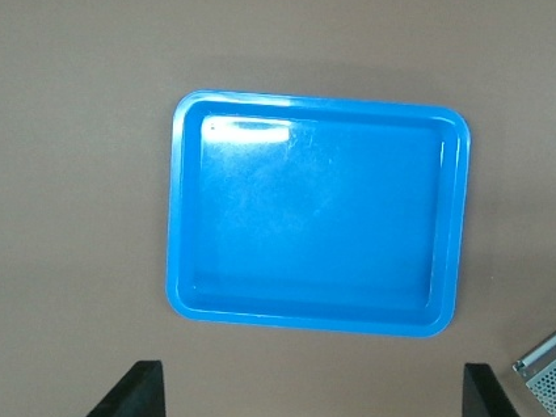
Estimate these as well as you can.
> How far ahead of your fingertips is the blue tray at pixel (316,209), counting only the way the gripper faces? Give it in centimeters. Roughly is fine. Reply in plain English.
Counting only the direction the gripper points, the blue tray is ahead of the jaw tips by 44 cm.
